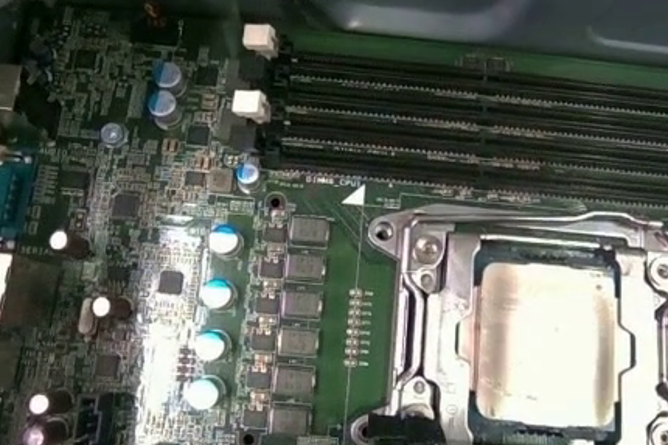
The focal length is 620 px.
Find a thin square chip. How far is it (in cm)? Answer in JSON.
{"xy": [308, 231], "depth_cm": 17.4}
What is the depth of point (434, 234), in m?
0.179
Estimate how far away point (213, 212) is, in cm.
18.1
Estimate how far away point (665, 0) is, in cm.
16.9
